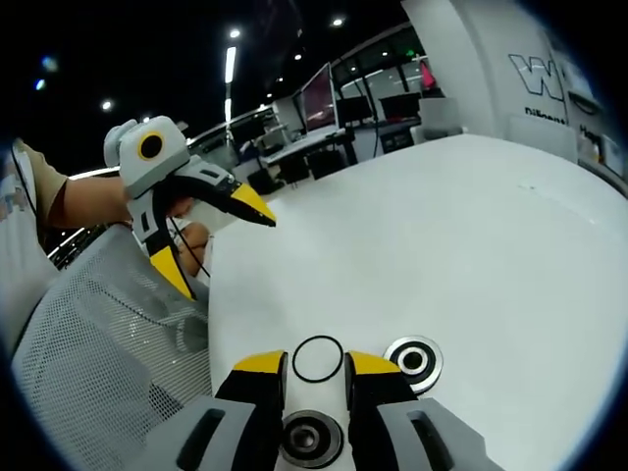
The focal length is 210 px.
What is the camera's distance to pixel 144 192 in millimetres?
150

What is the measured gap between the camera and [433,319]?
14.5cm

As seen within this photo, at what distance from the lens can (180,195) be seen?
19.3 cm

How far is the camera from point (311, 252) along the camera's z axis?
0.279m

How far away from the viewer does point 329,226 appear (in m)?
0.324

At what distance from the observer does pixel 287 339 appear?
0.176 metres

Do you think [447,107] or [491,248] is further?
[447,107]

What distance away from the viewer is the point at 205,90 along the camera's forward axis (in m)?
2.505

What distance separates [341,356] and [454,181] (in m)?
0.386

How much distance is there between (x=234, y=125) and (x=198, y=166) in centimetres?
489.9

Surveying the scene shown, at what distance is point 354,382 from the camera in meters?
0.076

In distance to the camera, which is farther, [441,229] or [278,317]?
[441,229]

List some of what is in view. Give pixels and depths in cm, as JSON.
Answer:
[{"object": "metal wheels", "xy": [412, 360], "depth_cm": 10.7}]

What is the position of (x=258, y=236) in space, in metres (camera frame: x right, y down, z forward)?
(-0.108, -0.020, 0.375)

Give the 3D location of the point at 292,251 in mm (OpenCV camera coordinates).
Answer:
(-34, 6, 296)

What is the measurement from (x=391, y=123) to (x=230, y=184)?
2131 mm

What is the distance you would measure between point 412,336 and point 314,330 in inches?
3.44

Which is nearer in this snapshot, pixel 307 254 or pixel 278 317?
pixel 278 317
